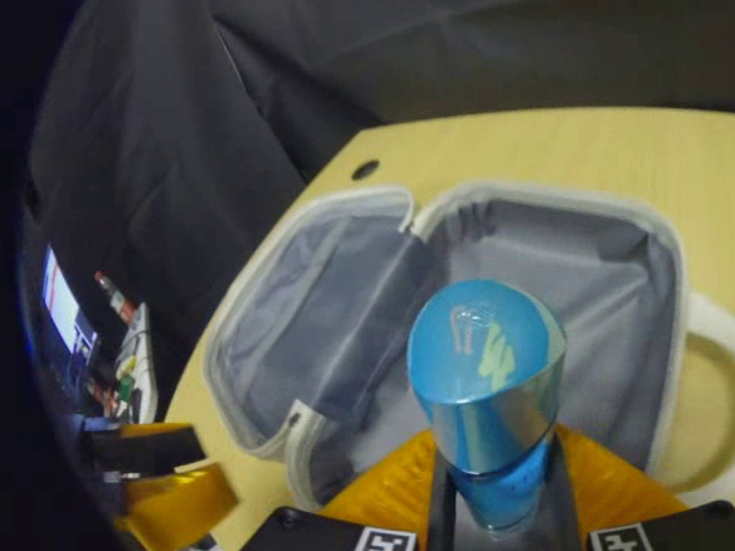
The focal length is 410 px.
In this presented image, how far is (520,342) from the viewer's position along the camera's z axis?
0.258ft

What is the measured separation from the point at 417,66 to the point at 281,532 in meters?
0.732

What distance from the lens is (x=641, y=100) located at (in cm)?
49.0

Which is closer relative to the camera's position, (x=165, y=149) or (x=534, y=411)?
(x=534, y=411)

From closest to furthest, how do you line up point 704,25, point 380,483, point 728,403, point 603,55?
point 380,483
point 728,403
point 704,25
point 603,55

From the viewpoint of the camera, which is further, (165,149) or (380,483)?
(165,149)

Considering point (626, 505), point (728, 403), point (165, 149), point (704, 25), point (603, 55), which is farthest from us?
point (165, 149)

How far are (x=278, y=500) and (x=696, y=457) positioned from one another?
36.2 centimetres

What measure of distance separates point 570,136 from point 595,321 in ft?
1.135

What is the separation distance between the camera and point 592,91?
533mm

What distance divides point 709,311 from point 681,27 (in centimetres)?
47.0

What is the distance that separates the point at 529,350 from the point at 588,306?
0.256m

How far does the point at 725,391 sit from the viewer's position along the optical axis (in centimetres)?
20.0

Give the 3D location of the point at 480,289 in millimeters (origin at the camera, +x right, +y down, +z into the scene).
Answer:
(26, 4, 91)

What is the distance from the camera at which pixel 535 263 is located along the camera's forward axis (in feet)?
1.120

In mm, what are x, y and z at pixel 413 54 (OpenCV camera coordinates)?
(50, -423, 609)

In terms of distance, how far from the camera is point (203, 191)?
0.861m

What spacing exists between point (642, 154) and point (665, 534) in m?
0.489

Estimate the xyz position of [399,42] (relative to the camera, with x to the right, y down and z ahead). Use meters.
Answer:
(0.023, -0.440, 0.592)

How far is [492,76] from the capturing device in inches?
23.72

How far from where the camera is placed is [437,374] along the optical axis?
8.2cm

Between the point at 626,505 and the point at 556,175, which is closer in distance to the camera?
the point at 626,505

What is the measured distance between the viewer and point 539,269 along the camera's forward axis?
1.103 ft
